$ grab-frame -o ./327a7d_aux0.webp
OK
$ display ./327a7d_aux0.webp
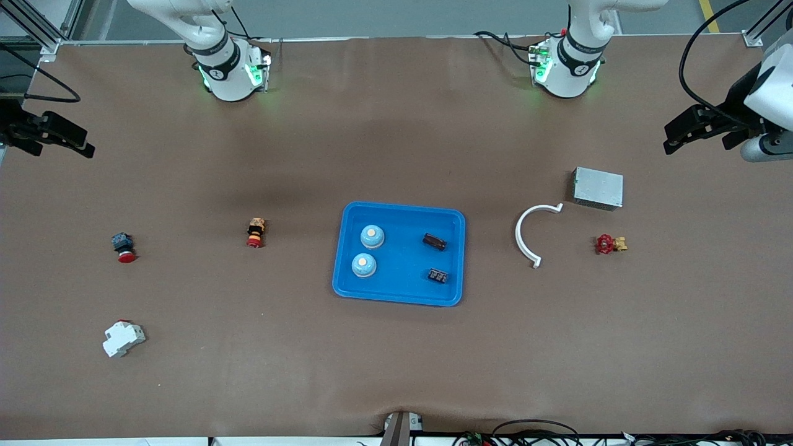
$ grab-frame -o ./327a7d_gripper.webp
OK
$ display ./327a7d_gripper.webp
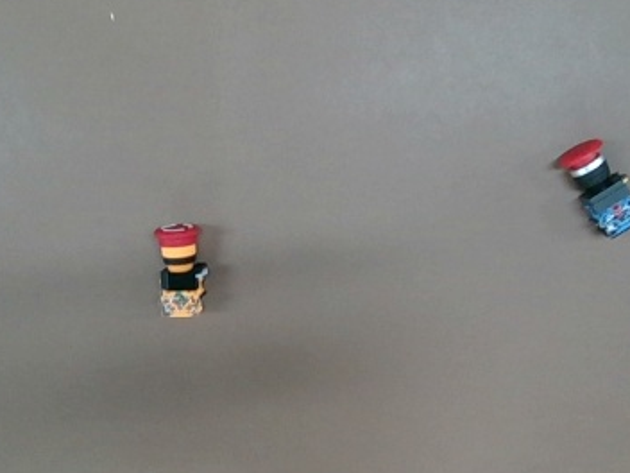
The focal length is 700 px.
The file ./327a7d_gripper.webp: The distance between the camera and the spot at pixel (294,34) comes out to 588 millimetres.
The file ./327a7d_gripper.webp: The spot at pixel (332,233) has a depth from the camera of 607 millimetres.
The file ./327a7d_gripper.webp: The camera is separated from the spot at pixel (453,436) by 621 millimetres.
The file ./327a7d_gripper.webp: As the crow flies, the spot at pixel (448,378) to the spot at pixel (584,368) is 122 millimetres.
